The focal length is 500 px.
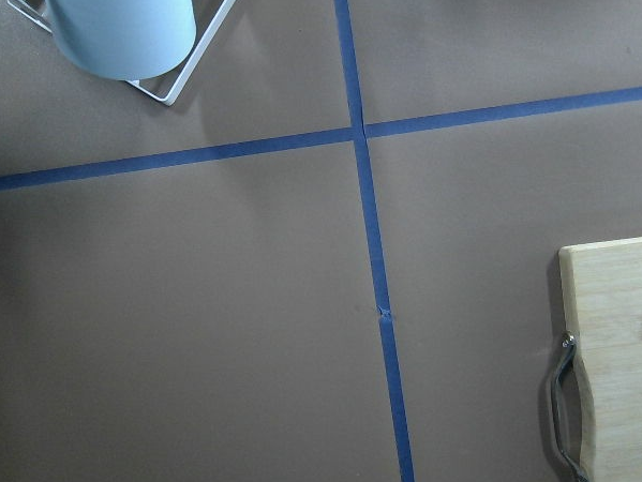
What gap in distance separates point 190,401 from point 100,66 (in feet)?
0.77

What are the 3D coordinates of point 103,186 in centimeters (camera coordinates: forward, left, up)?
(35.8, 15.6, 3.9)

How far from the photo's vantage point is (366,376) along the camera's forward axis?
365mm

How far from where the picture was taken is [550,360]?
367 millimetres

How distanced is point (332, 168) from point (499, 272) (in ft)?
0.47

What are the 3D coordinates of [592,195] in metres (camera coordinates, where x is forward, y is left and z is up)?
(0.365, -0.199, 0.033)

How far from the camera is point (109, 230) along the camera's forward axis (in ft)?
1.18

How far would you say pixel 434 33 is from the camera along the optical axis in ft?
1.18

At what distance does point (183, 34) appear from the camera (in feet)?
0.87

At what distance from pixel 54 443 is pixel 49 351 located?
0.222 ft

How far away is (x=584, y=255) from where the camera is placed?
35.2 centimetres

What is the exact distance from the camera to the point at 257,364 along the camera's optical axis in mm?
364

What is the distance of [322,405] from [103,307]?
6.83 inches

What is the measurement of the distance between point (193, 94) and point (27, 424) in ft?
0.88

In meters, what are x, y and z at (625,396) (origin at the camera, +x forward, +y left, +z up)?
(0.354, -0.217, -0.111)

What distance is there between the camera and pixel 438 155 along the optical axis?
36.2cm

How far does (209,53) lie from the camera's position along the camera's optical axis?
0.36m

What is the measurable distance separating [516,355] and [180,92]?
310 millimetres
